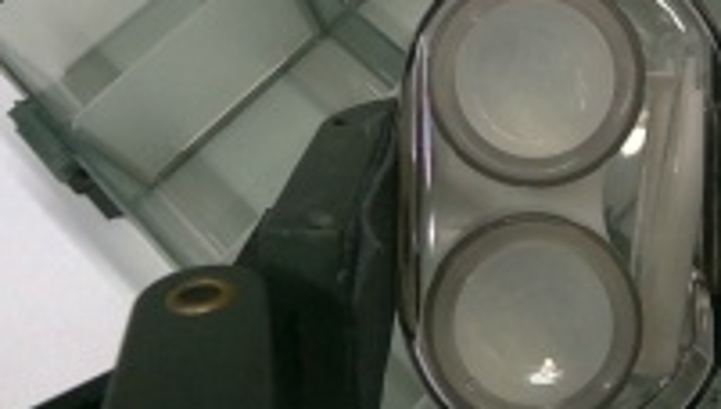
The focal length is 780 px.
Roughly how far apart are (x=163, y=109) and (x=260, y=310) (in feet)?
0.468

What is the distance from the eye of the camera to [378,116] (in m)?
0.091

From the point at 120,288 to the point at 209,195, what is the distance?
0.031m

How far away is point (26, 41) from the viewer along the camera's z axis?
21.4 centimetres

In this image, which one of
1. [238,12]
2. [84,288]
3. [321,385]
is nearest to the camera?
[321,385]

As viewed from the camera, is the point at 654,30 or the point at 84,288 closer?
the point at 654,30

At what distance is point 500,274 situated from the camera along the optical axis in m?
0.082

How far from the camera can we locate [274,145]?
21.7cm

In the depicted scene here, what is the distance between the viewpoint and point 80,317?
214 mm

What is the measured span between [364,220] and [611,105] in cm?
2.8

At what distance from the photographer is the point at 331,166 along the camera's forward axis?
0.082 m

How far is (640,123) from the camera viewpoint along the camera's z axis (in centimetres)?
7.9

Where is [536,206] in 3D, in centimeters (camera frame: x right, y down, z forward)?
(1.9, 0.0, 8.1)

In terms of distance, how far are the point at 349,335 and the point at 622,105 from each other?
36 mm

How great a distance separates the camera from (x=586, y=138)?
0.079 meters

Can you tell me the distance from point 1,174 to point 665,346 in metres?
0.198

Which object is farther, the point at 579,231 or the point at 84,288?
the point at 84,288

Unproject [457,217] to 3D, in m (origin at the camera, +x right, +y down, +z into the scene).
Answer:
(0.011, 0.001, 0.085)

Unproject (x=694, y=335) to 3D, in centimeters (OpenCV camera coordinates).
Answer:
(3.5, 1.4, 8.0)

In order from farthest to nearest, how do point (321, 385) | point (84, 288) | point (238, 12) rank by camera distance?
point (84, 288), point (238, 12), point (321, 385)

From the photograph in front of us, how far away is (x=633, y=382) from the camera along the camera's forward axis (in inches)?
3.18
